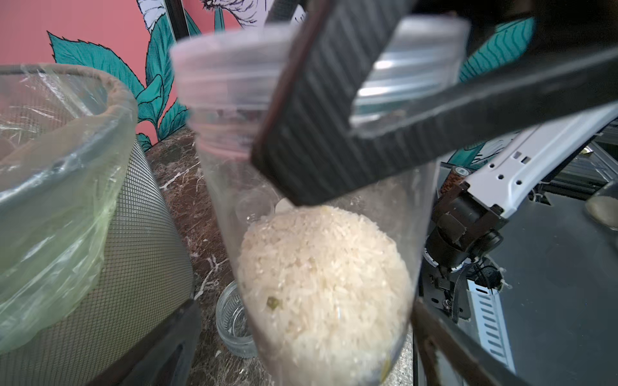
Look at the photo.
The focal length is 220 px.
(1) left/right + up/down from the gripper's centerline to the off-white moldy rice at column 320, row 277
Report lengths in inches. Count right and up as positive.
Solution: +0.3, +0.8
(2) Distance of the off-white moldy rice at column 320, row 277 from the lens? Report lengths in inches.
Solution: 3.3
